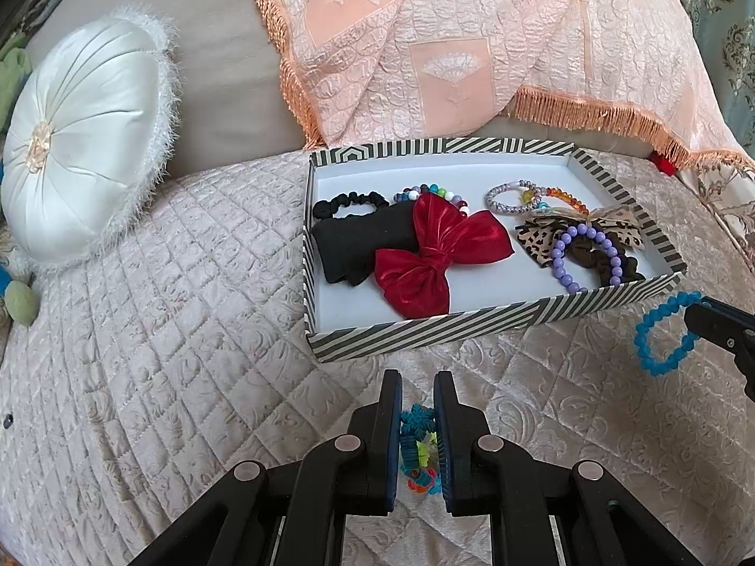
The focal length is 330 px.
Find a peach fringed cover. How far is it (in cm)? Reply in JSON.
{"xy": [391, 47], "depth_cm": 31.6}
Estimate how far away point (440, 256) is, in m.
0.232
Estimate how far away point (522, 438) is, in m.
0.177
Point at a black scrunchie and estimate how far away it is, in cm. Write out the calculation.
Location: (347, 243)
Edge pixels: (320, 256), (415, 235)
Size in the image = sqrt((415 - 320)**2 + (256 - 235)**2) = 97 px
Actual size ~ 7.0 cm
Depth = focal length * actual size / size in the image = 330 * 7.0 / 97 = 23.8 cm
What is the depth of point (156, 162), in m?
0.266
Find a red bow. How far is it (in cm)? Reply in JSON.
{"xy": [412, 281], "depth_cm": 22.5}
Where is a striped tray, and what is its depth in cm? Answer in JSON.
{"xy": [332, 343], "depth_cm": 18.6}
